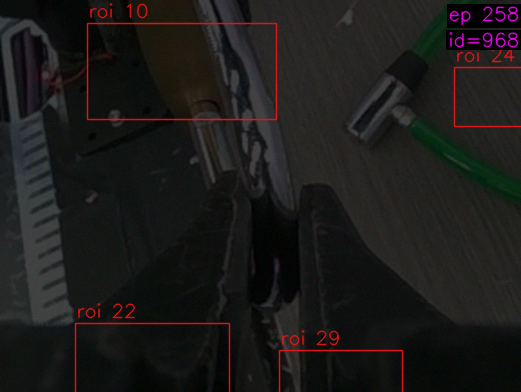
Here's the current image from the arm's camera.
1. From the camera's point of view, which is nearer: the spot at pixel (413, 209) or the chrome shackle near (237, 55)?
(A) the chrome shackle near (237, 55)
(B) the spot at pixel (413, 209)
(A) the chrome shackle near (237, 55)
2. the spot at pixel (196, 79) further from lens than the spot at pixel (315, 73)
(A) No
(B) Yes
(A) No
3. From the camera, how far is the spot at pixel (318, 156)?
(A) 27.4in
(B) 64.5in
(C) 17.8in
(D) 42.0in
(C) 17.8in
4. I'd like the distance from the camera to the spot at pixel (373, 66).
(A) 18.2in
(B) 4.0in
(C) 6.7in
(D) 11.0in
(A) 18.2in
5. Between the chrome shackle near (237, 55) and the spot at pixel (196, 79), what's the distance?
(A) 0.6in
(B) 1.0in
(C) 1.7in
(C) 1.7in
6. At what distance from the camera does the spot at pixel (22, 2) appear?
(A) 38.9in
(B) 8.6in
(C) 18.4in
(C) 18.4in
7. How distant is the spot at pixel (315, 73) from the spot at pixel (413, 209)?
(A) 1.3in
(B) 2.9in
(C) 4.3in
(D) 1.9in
(C) 4.3in
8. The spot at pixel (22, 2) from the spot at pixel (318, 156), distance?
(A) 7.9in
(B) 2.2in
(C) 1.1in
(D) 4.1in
(A) 7.9in
